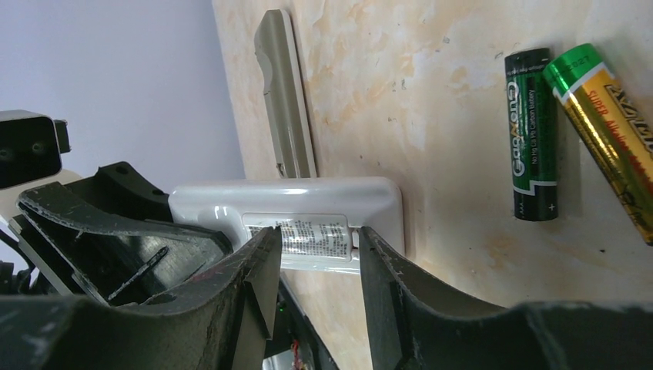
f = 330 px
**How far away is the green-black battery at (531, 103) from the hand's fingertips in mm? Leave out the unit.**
96

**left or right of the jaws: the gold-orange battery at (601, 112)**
right

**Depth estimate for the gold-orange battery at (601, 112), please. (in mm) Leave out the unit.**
66

